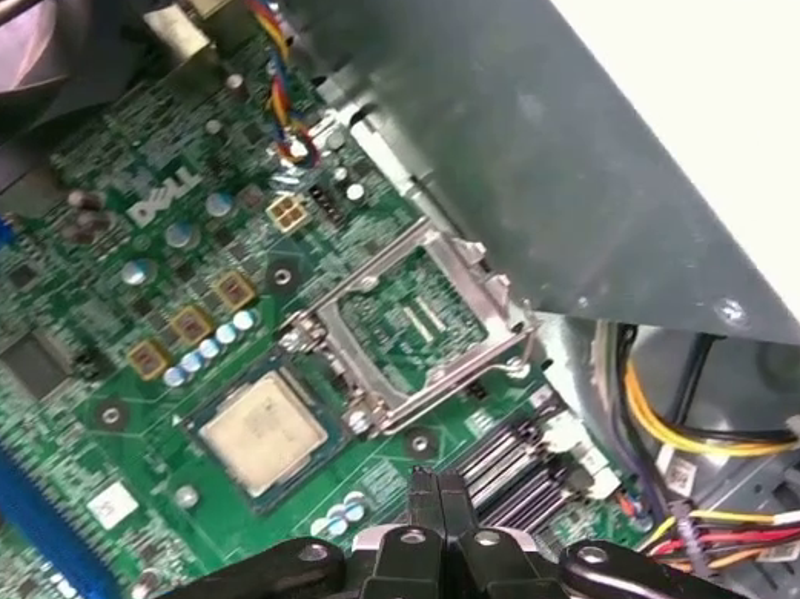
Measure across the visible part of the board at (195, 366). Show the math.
Physical size: about 15.8 cm
Edges: (48, 497), (393, 191)
Size in the image = sqrt((393 - 48)^2 + (497 - 191)^2) = 461 px
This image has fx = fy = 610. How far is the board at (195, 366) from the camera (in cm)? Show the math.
Depth = focal length * physical size / size in the image = 610 * 15.8 / 461 = 20.9 cm
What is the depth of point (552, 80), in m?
0.085
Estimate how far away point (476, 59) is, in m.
0.102
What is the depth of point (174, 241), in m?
0.200
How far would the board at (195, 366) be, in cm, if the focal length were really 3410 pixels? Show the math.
Depth = focal length * physical size / size in the image = 3410 * 15.8 / 461 = 116.9 cm
